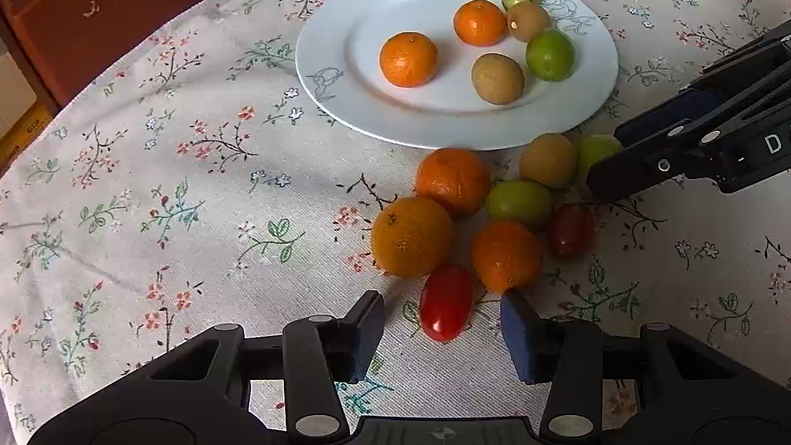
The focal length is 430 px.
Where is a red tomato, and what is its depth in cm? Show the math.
Position in the image: (445, 303)
Opposite edges: (438, 340), (454, 265)
Apparent span = √((454 - 438)² + (340 - 265)²) = 77 px
Physical span ≈ 3.0 cm
Distance from the camera = focal length · physical span / apparent span = 430 · 3.0 / 77 = 16.8 cm
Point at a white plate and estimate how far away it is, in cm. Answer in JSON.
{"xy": [339, 42], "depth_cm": 26.2}
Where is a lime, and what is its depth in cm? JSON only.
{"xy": [549, 55], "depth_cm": 22.7}
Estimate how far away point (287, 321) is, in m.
0.17
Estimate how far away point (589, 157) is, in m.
0.19
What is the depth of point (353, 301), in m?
0.17
